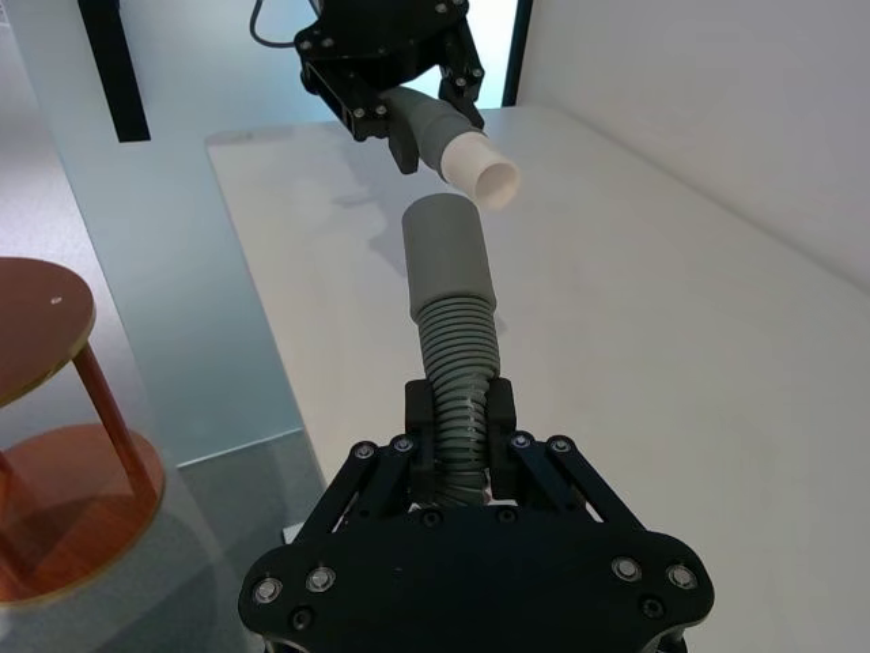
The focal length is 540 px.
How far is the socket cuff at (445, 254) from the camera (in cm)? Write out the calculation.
Physical size ≈ 2.8 cm
Opposite edges: (407, 261), (484, 247)
Size in the image = √((484 − 407)² + (261 − 247)²) = 78 px
Depth = focal length × physical size ÷ size in the image = 540 × 2.8 ÷ 78 = 19.4 cm
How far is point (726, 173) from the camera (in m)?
0.635
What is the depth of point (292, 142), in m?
0.669
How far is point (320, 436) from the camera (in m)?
0.324
